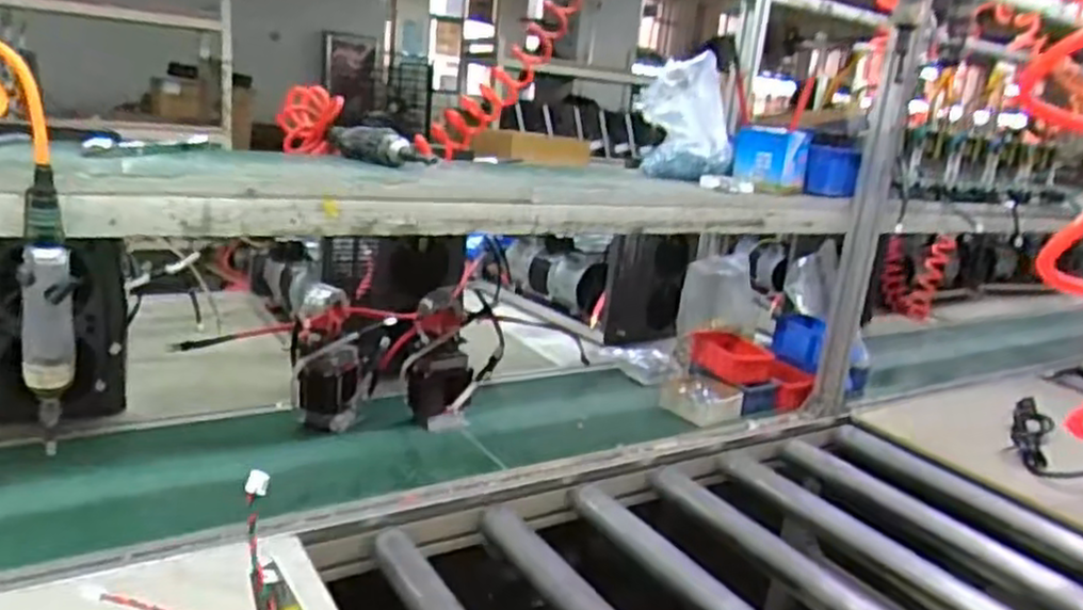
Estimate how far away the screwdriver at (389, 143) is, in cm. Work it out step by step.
Edge pixels: (328, 135), (438, 158)
Real span parallel to the image plane ≈ 15.9 cm
Span in pixels = √((438 − 328)² + (158 − 135)²) = 112 px
Focal length ≈ 770 px
Distance = focal length × real span / span in pixels = 770 × 15.9 / 112 = 109.3 cm
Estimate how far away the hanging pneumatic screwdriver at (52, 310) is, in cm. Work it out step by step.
Edge pixels: (43, 165), (54, 455)
Real span parallel to the image plane ≈ 27.5 cm
Span in pixels = √((54 − 43)² + (455 − 165)²) = 290 px
Distance = focal length × real span / span in pixels = 770 × 27.5 / 290 = 73.0 cm
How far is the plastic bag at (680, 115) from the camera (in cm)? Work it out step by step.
Edge pixels: (693, 56), (693, 181)
Real span parallel to the image plane ≈ 22.0 cm
Span in pixels = 181 − 56 = 125 px
Distance = focal length × real span / span in pixels = 770 × 22.0 / 125 = 135.5 cm
